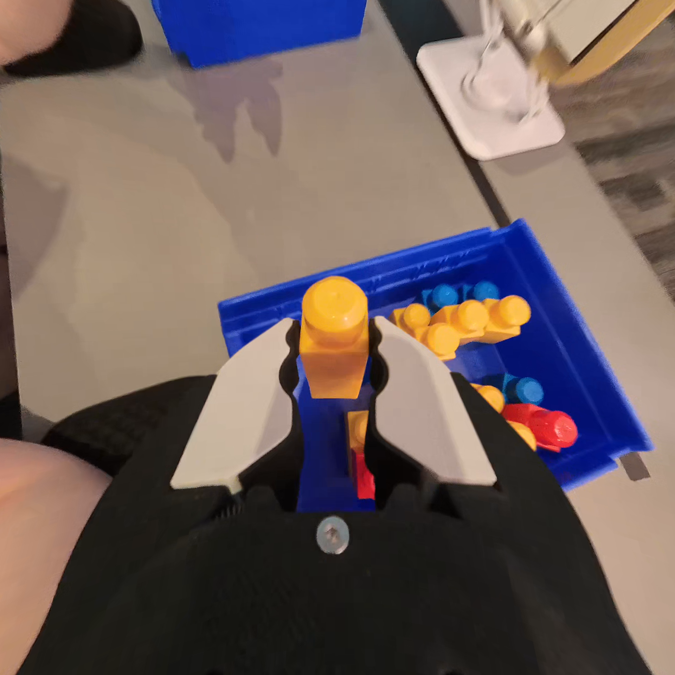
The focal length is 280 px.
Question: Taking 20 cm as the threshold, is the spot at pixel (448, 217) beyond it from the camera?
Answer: yes

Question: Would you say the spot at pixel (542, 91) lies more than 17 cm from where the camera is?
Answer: yes

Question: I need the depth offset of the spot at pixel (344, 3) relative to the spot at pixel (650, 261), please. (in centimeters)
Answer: -86.7

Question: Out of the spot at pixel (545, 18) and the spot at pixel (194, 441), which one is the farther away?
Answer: spot at pixel (545, 18)

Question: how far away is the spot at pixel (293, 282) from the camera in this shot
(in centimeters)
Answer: 22.7

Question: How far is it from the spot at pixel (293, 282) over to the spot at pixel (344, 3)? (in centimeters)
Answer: 46.1

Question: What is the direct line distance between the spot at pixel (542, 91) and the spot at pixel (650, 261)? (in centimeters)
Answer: 143.8

